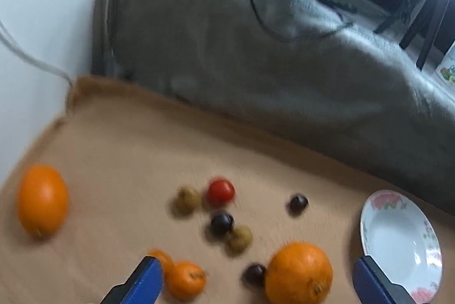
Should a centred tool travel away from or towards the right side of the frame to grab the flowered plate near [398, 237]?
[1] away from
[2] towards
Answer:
[2]
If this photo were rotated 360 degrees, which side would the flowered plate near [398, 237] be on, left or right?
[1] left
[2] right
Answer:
[2]
